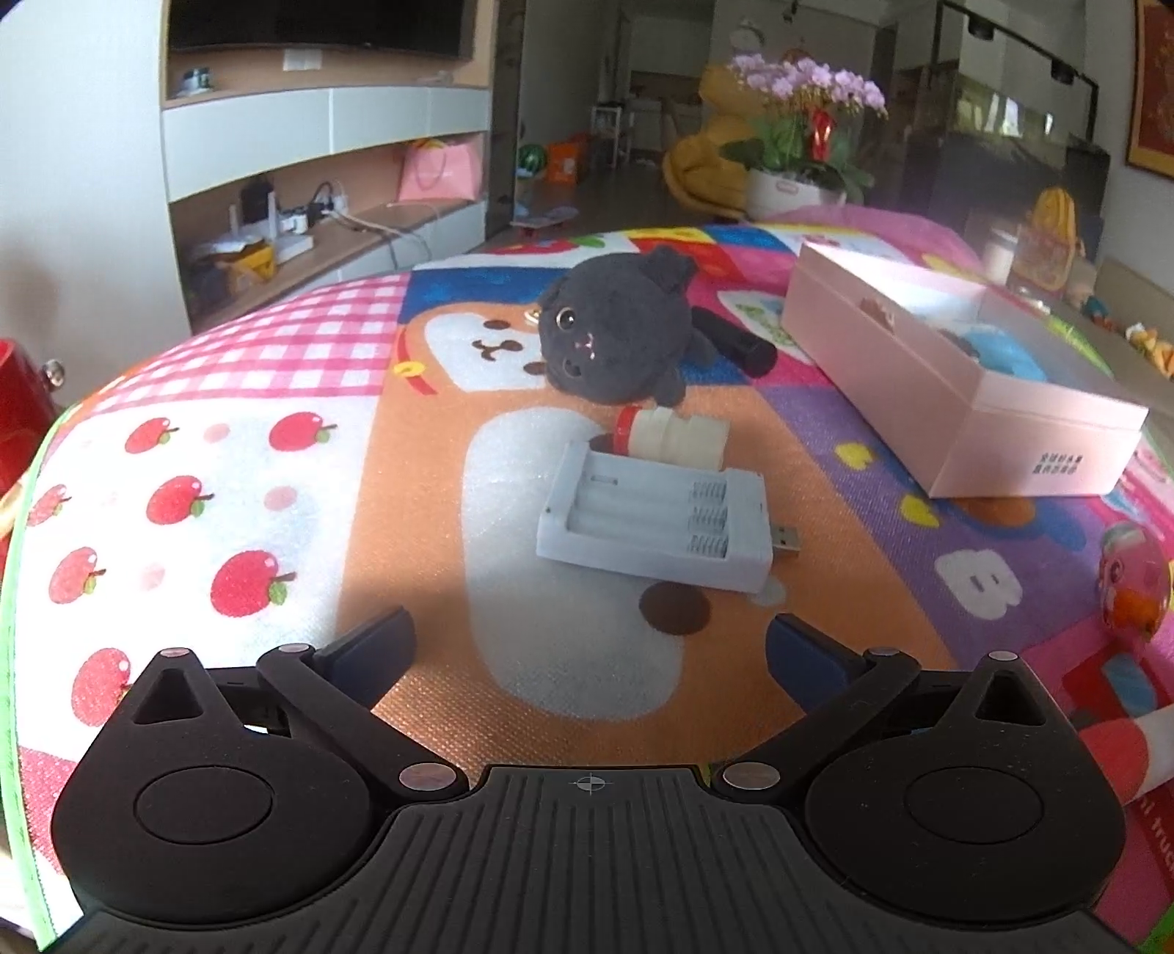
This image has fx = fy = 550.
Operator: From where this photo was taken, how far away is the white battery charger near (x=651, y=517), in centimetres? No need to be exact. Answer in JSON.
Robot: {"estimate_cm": 19}
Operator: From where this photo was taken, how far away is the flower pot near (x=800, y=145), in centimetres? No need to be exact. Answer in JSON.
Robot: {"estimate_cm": 108}
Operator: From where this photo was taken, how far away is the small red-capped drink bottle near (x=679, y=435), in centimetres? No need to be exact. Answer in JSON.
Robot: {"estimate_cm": 21}
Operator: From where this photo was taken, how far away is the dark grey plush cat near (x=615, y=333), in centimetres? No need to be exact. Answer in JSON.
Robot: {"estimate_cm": 22}
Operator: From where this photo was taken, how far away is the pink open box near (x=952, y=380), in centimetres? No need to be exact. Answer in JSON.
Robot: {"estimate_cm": 20}
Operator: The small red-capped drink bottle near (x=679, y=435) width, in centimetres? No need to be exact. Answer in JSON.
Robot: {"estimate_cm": 2}
